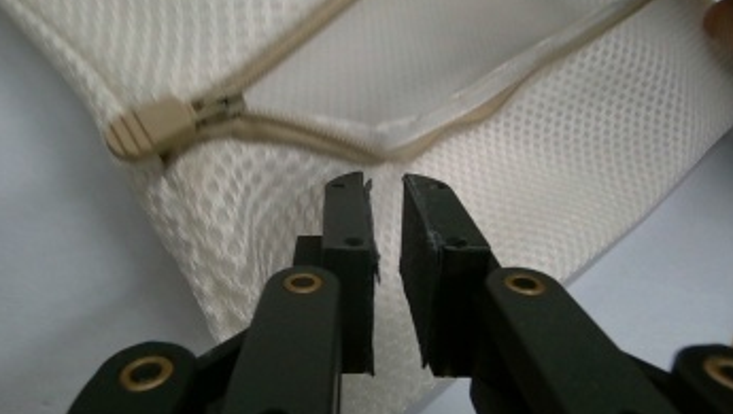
Looking at this photo, what's the depth of point <436, 213>?
Answer: Around 81 mm.
Point <659, 347> farther than point <7, 136> by?
Answer: Around 33 mm.
Order point <453, 262> and point <481, 124> by distance to the camera: which is closest?
Answer: Point <453, 262>.
how far is point <481, 124> from point <7, 136> in real life
Answer: Around 131 mm.
What distance separates point <691, 315> from the camera?
Answer: Around 159 mm.
Point <642, 342> is how far from the camera?
Answer: Around 146 mm.
